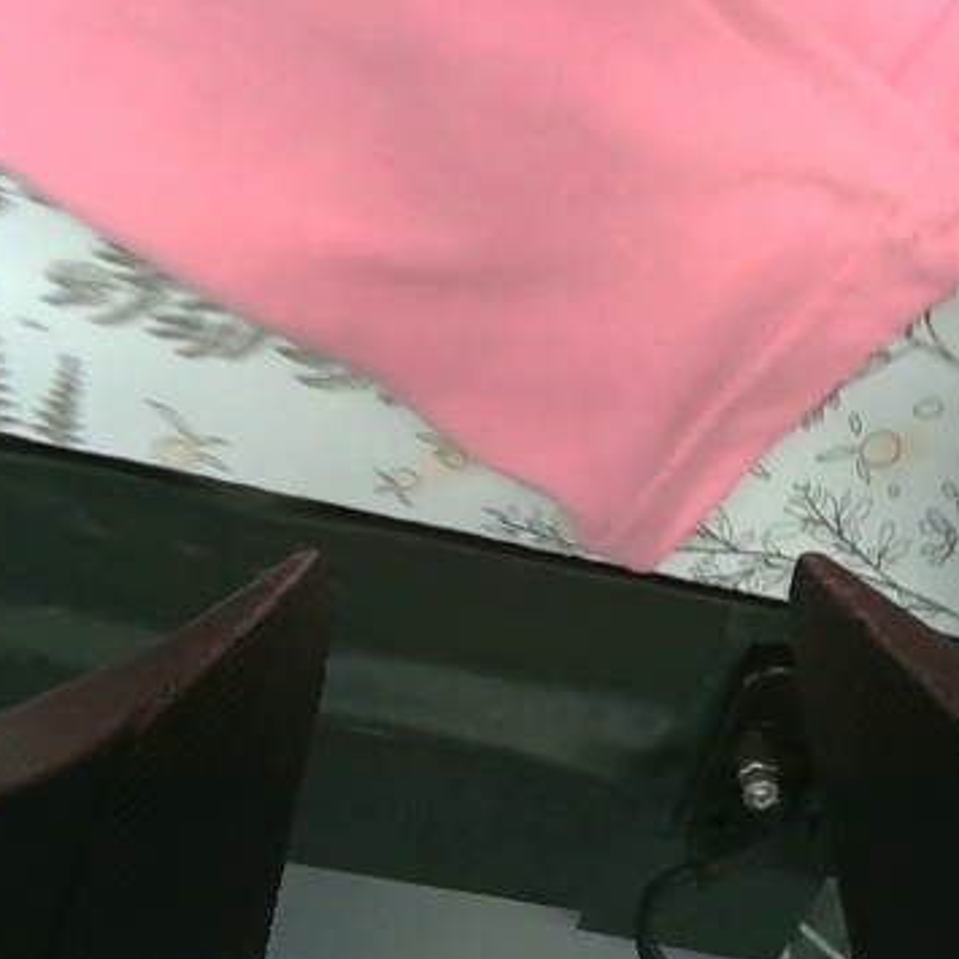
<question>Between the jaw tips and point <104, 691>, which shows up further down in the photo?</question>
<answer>point <104, 691></answer>
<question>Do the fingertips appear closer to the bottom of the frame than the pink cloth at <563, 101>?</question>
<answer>yes</answer>
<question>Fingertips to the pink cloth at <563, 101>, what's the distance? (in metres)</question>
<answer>0.101 m</answer>
